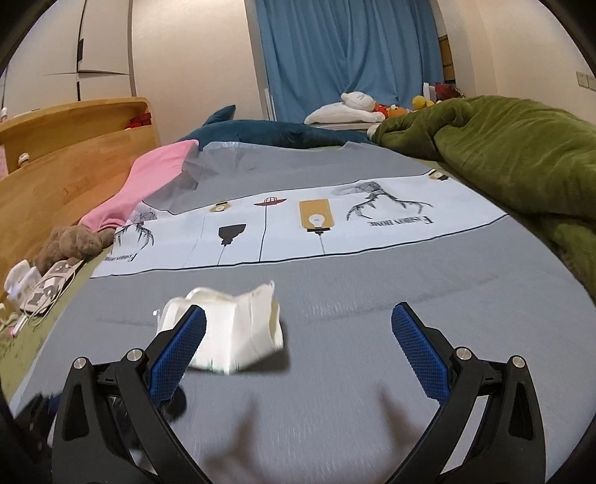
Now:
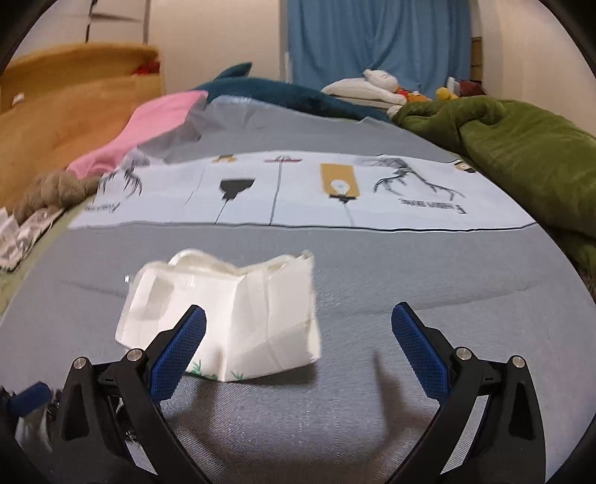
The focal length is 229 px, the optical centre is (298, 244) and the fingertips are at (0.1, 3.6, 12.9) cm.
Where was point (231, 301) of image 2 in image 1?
[231, 321]
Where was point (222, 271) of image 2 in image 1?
[223, 300]
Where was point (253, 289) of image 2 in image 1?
[242, 309]
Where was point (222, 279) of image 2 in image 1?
[223, 305]
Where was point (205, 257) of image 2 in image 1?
[211, 292]
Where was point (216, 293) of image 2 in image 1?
[220, 316]
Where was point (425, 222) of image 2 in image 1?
[391, 238]
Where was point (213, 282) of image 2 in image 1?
[217, 308]
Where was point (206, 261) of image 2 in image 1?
[212, 295]
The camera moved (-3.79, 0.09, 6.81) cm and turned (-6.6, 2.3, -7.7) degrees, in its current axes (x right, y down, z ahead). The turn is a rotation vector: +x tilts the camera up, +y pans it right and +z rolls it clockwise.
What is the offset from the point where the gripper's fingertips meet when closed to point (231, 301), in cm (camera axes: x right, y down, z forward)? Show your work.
Match in image 1: (231, 321)
Lens distortion: too large to triangulate
Depth ≈ 15.7 cm
Right of the camera ≈ -4.8 cm
Down from the camera ≈ 4.1 cm
Offset = (right, down, depth) - fingertips = (-4.8, 4.1, 15.7) - (0.1, 3.6, 12.9) = (-4.9, 0.5, 2.8) cm
Would closing now pinch that exact spot? no
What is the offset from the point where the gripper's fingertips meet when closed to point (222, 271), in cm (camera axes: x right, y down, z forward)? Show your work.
Match in image 1: (223, 300)
Lens distortion: too large to triangulate
Depth ≈ 17.4 cm
Right of the camera ≈ -6.0 cm
Down from the camera ≈ 2.2 cm
Offset = (right, down, depth) - fingertips = (-6.0, 2.2, 17.4) - (0.1, 3.6, 12.9) = (-6.1, -1.4, 4.5) cm
Would closing now pinch that exact spot? no
